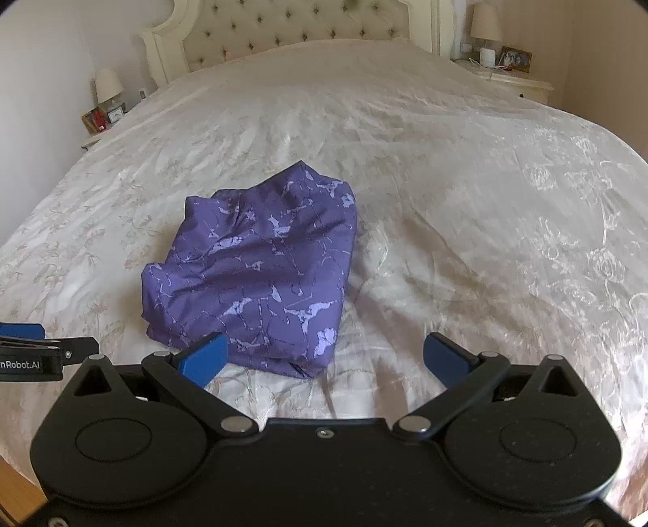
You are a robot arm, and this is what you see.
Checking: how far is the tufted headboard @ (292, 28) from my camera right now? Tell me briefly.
About 118.6 cm.
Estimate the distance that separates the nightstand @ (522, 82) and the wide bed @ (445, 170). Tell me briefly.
Roughly 138.0 cm.
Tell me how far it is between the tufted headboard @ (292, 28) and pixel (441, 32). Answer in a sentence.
That's roughly 77.8 cm.
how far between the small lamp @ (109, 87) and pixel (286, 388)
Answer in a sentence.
That's roughly 216.2 cm.
